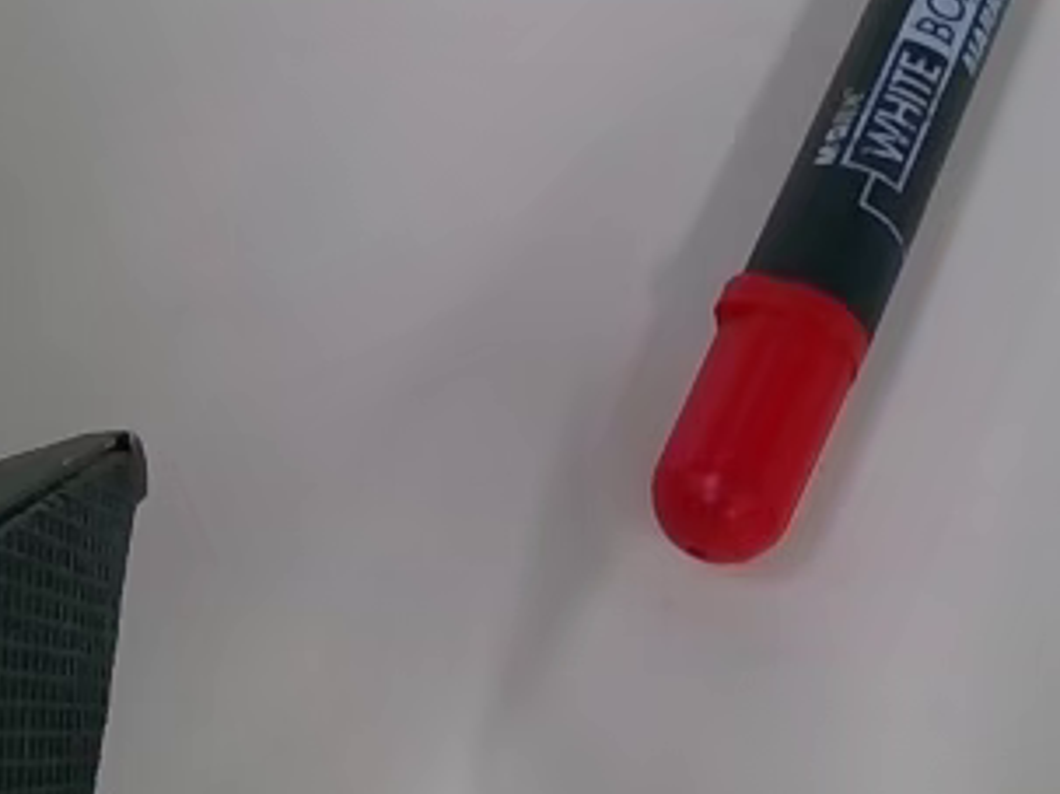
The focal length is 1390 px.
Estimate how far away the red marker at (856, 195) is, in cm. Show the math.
Real size ≈ 1.8 cm
Edge pixels: (791, 168), (917, 221)
Size in pixels = √((917 − 791)² + (221 − 168)²) = 137 px
Depth = focal length × real size ÷ size in pixels = 1390 × 1.8 ÷ 137 = 18.3 cm
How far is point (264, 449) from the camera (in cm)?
16.7
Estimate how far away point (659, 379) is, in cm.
17.6
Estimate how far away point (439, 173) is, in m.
0.19
